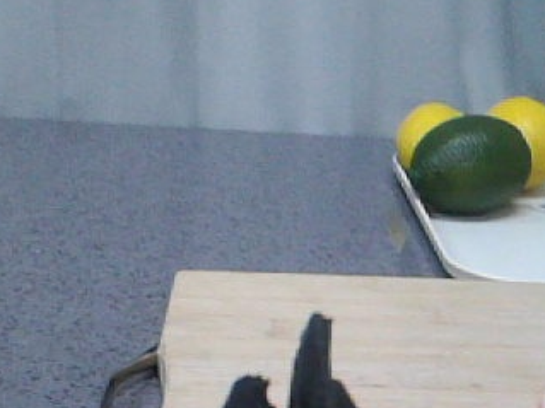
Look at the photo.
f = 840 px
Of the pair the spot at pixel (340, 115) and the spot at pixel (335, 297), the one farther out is the spot at pixel (340, 115).
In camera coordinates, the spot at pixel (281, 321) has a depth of 36.6 cm.
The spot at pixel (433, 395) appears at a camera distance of 31.3 cm.
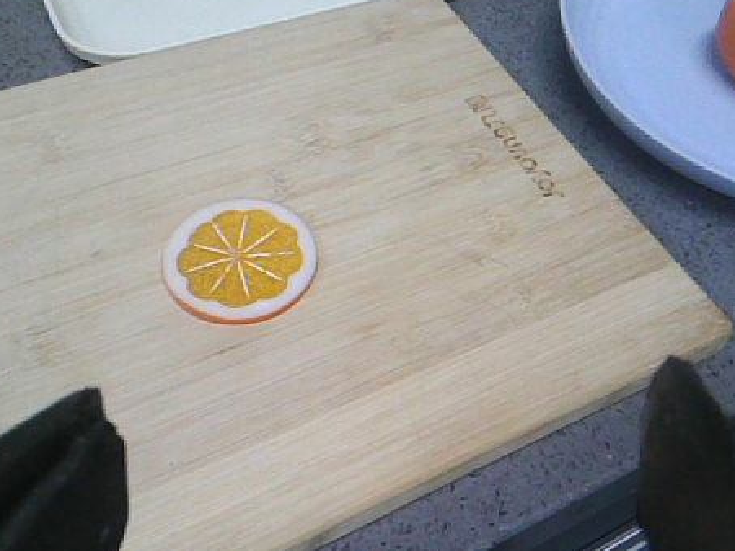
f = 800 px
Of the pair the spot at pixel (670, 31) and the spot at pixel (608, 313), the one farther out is the spot at pixel (670, 31).
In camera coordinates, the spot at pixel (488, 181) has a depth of 33.8 cm.
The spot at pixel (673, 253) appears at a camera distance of 33.7 cm.
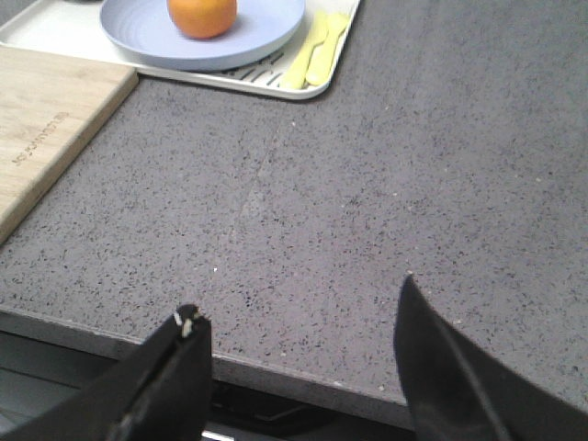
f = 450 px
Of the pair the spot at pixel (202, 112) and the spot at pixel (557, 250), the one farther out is the spot at pixel (202, 112).
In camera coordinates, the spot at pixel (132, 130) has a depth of 41.5 cm.
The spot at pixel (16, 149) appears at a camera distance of 37.7 cm.
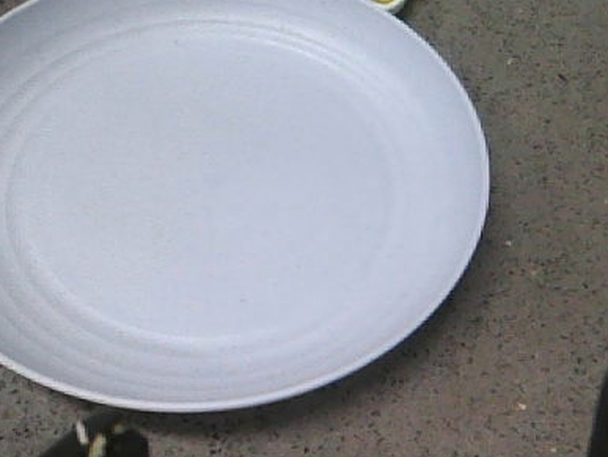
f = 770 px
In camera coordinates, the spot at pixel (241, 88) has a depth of 37.0 cm.
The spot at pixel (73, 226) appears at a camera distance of 32.2 cm.
